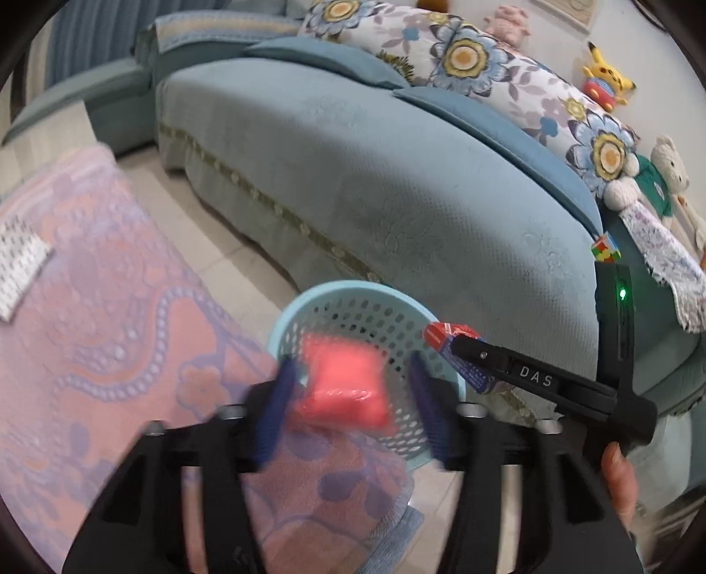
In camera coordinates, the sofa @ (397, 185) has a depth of 14.3 inches.
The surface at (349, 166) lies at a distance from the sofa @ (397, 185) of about 3.3 inches.
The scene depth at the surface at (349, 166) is 15.2 inches.
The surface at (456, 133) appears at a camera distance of 19.9 inches.
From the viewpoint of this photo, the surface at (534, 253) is 12.8 inches away.
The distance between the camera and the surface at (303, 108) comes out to 15.8 inches.
